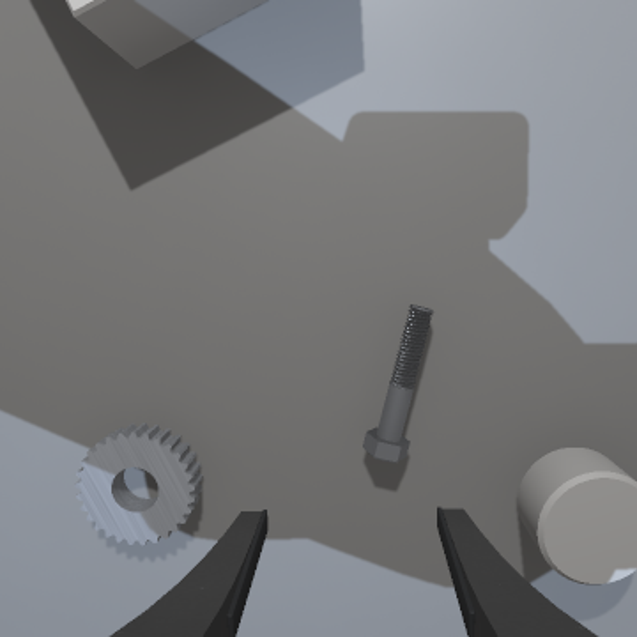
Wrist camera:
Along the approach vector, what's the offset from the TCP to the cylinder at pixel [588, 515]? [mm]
38
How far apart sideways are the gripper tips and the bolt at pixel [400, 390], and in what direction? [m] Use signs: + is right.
0.014
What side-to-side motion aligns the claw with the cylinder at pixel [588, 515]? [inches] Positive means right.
2.7
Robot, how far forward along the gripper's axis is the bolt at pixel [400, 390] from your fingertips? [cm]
4.9
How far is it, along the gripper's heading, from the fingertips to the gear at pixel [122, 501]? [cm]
5.2
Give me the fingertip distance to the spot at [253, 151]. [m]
0.109
